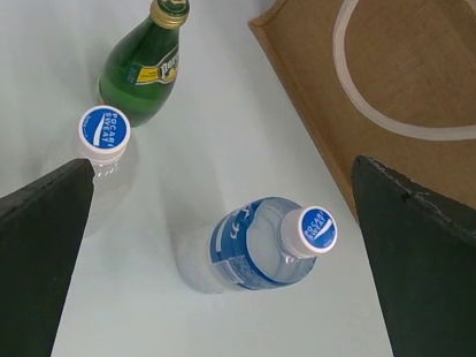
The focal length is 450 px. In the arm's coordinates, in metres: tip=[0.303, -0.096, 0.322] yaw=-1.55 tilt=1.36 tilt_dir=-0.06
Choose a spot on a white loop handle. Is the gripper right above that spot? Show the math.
White loop handle: pixel (340, 45)
Spot straight below the gripper: (102, 275)
Offset right in the picture ~ 0.204 m
Offset up in the picture ~ 0.221 m
Picture right, in the arm's axes = (cos(yaw), sin(yaw)) = (cos(-1.55), sin(-1.55)) = (0.021, -1.000)
Picture up, in the arm's axes = (-sin(yaw), cos(yaw)) = (1.000, 0.021)
Move = offset right * picture right + offset up * picture up = 0.204 * (0.021, -1.000) + 0.221 * (1.000, 0.021) = (0.225, -0.199) m
Target = tip + move = (0.303, -0.096) + (0.225, -0.199) = (0.528, -0.295) m
Length of the move = sqrt(0.225**2 + (-0.199)**2) = 0.300 m
Lined up (within 0.02 m)? 0.300 >= 0.02, so no
